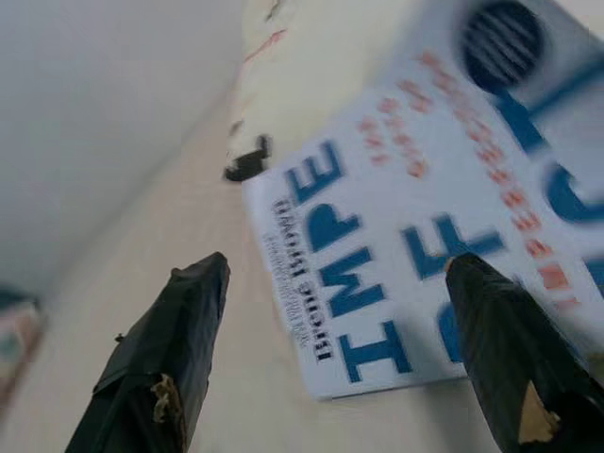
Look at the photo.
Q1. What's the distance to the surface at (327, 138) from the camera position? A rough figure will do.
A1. About 8 inches.

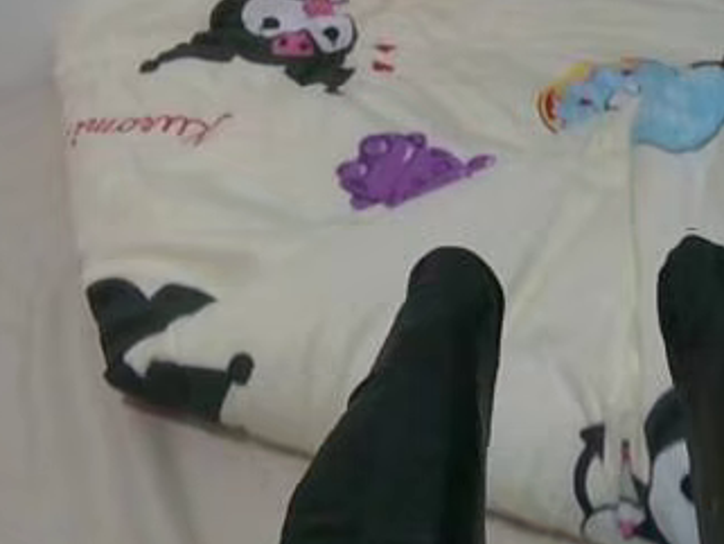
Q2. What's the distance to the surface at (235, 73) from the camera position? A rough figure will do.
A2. About 34 inches.

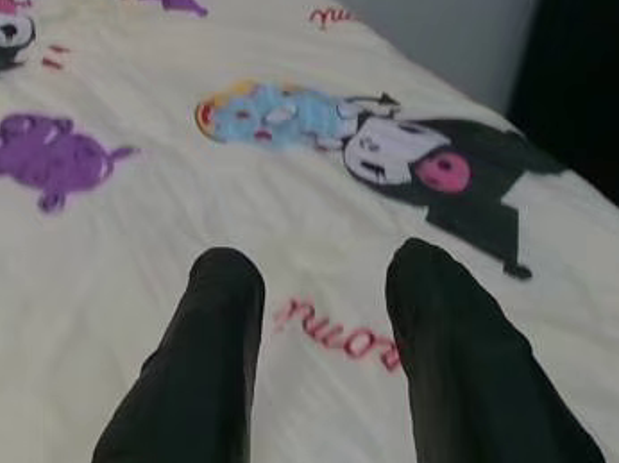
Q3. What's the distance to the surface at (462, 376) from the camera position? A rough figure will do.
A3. About 3 inches.

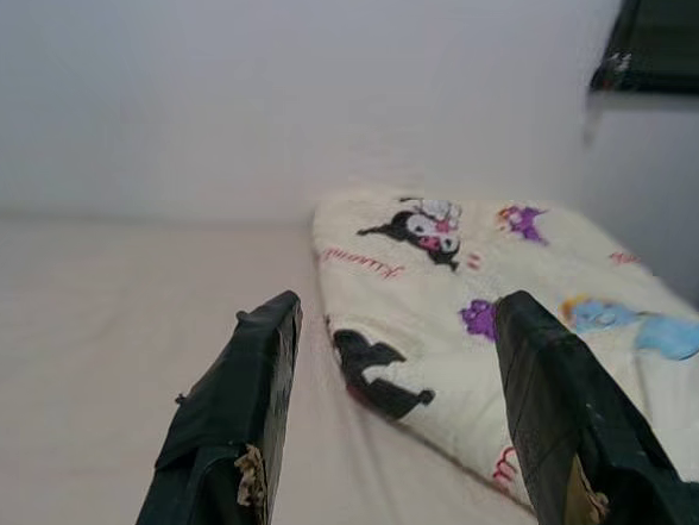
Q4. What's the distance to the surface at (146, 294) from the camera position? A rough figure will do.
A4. About 31 inches.

